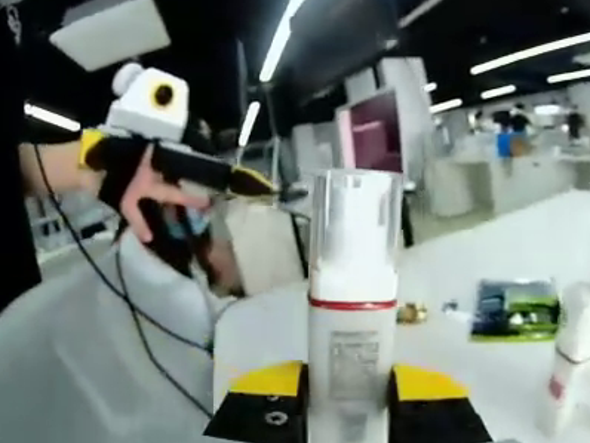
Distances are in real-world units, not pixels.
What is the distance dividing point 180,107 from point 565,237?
0.689m

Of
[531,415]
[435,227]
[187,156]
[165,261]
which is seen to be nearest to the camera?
[531,415]

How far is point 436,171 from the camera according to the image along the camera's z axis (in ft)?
11.514

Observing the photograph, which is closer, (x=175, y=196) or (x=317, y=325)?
(x=317, y=325)

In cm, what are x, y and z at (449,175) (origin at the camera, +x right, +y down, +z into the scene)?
(184.0, -56.1, 341.6)

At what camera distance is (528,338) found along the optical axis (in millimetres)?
248

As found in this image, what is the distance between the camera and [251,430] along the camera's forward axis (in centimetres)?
6.8

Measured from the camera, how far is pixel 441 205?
3574 millimetres

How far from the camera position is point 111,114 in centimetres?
25.6

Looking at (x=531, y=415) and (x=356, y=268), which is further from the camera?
(x=531, y=415)

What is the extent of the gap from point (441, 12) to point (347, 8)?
3628 millimetres

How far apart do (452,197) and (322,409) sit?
3.869m

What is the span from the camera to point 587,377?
0.370 ft

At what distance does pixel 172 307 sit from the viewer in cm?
56.1

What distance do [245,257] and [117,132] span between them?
1.725m

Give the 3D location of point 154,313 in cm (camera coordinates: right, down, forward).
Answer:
(-26.6, 16.7, 52.9)

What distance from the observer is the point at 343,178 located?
89 mm

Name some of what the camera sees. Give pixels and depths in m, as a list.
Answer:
- small white bottle (574, 357): 0.115 m
